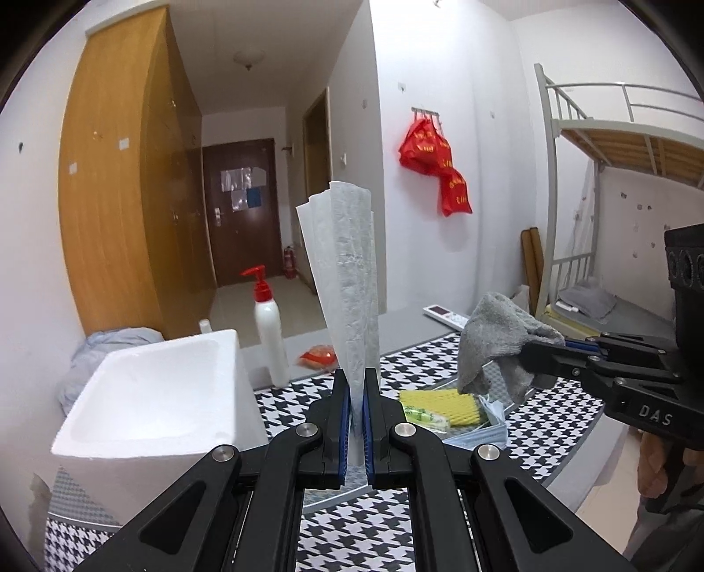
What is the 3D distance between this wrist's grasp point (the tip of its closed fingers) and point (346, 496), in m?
0.208

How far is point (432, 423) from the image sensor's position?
0.300 meters

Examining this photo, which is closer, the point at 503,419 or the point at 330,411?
the point at 330,411

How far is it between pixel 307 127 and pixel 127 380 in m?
2.867

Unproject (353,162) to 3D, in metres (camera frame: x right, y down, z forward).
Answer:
(-0.004, -0.943, 1.600)

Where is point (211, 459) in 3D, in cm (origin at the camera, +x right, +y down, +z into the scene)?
(-4.2, 4.5, 6.2)

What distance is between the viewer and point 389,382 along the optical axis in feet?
1.423

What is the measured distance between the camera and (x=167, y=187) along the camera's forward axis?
4.634 feet

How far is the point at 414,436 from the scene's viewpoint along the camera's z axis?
76 millimetres

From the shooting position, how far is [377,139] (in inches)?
50.54

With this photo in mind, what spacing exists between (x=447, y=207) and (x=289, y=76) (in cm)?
240.6

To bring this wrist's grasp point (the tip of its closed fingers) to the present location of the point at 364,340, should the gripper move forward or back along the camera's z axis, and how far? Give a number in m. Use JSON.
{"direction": "back", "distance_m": 0.023}

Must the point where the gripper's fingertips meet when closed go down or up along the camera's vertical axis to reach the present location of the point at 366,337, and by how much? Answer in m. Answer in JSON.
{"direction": "up", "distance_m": 0.022}

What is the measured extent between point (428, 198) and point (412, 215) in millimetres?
156

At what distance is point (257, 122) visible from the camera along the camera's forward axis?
3017 millimetres

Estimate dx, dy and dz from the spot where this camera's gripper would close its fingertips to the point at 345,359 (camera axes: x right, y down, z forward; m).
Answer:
(-0.003, -0.015, -0.031)

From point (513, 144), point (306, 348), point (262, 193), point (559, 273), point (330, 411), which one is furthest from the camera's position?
point (262, 193)

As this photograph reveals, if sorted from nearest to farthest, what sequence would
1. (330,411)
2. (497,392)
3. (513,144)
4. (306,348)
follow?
(330,411) → (497,392) → (306,348) → (513,144)

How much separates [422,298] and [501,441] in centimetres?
146.3

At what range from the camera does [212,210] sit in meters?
3.214

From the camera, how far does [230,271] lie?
3595mm

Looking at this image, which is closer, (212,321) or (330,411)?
(330,411)

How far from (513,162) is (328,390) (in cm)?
222.1

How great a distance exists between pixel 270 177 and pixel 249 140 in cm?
66.7

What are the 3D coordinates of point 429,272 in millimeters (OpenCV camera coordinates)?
(468, -212, 1640)

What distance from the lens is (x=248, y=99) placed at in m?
2.558

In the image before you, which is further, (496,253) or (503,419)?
(496,253)
